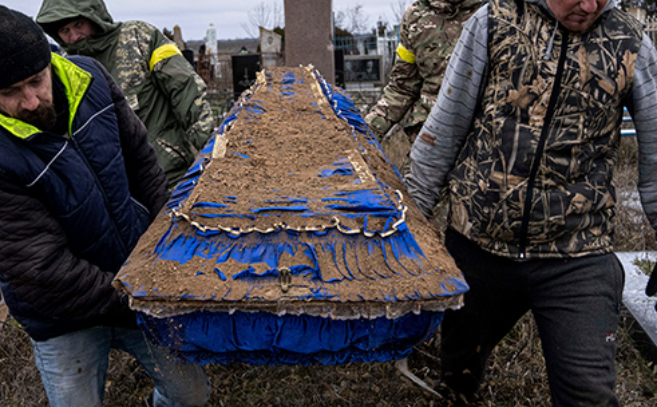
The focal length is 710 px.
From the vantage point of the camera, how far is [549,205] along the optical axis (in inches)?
85.5

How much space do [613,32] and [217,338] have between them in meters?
1.47

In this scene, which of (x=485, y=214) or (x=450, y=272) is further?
(x=485, y=214)

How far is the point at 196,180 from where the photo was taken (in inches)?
89.3

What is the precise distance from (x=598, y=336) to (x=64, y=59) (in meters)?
1.84

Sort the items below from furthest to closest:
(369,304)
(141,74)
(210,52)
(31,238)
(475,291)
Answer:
(210,52), (141,74), (475,291), (31,238), (369,304)

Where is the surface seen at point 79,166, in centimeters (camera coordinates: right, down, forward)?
(-76, -11, 213)

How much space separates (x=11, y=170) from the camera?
1973 millimetres

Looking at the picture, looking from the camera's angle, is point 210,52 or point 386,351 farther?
point 210,52

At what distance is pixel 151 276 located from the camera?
1.72 meters

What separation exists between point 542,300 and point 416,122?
204 centimetres

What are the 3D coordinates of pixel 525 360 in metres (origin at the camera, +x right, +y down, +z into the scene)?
(0.91, 0.73, 3.39)

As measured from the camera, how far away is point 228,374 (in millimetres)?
3468

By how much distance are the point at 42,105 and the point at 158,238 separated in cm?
55

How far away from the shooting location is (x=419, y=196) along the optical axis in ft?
8.18

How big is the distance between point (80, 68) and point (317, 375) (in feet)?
5.73

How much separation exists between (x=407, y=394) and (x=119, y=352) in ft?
5.02

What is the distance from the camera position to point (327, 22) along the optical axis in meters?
6.34

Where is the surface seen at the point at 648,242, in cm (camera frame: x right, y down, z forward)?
(218, 27, 500)

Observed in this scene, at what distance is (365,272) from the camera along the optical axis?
5.67 ft

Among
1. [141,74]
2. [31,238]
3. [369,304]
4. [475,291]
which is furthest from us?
[141,74]

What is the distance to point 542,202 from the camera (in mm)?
2175

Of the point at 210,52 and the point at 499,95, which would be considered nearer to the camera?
the point at 499,95
